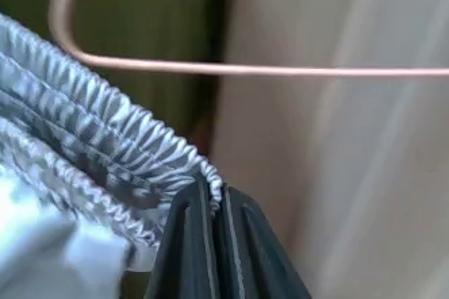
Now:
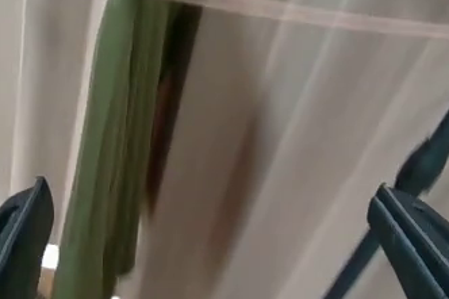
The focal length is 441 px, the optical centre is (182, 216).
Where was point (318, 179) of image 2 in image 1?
[406, 255]
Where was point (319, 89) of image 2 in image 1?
[406, 135]
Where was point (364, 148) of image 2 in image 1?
out of view
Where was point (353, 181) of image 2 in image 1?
out of view
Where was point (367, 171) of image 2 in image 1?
out of view
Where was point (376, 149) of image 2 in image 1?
out of view
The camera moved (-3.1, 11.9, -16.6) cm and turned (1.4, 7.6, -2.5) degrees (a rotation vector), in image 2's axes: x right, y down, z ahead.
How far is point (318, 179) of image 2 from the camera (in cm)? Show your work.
In image 1: (406, 255)
Lens distortion: small
Without the rotation = (406, 255) rotated by (-1.4, -7.6, 2.5) degrees = (335, 271)
Shift in y = 271 − 179 = 92 px
Pixels from centre = 271 − 216 = 55 px
Depth = (focal length × move down − pixels from centre × move ahead) / shift = (441 × 11.9 − 55 × (-16.6)) / 92 = (5247.9 − (-913)) / 92 = 6160.9 / 92 = 67.0 cm
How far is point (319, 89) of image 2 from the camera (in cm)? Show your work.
In image 1: (406, 135)
Lens distortion: small
Without the rotation = (406, 135) rotated by (-1.4, -7.6, 2.5) degrees = (339, 158)
Shift in y = 158 − 89 = 69 px
Pixels from centre = 158 − 216 = -58 px
Depth = (focal length × move down − pixels from centre × move ahead) / shift = (441 × 11.9 − (-58) × (-16.6)) / 69 = (5247.9 − 962.8) / 69 = 4285.1 / 69 = 62.1 cm
